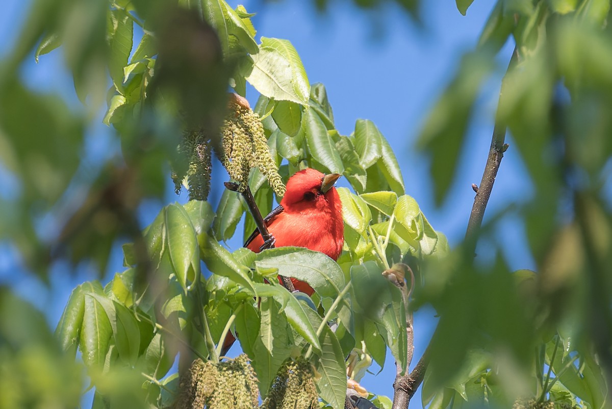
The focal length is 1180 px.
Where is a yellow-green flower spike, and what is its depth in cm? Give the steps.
Location: (247, 148)
Edges: (230, 103), (278, 194)
Apparent span = √((278 − 230)² + (194 − 103)²) = 103 px
True span ≈ 7.2 cm
Distance from the camera = focal length × true span / apparent span = 1180 × 7.2 / 103 = 82.5 cm
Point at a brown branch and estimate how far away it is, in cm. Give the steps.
Location: (490, 165)
Edges: (472, 251), (516, 49)
Apparent span = √((516 − 472)² + (251 − 49)²) = 207 px
True span ≈ 15.2 cm
Distance from the camera = focal length × true span / apparent span = 1180 × 15.2 / 207 = 86.6 cm
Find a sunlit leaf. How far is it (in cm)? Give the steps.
Location: (270, 344)
Edges: (264, 397), (273, 299)
Apparent span = √((273 − 264)² + (397 − 299)²) = 98 px
True span ≈ 6.9 cm
Distance from the camera = focal length × true span / apparent span = 1180 × 6.9 / 98 = 83.1 cm
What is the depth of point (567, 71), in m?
0.447
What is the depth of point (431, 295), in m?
0.462
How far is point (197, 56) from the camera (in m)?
0.468
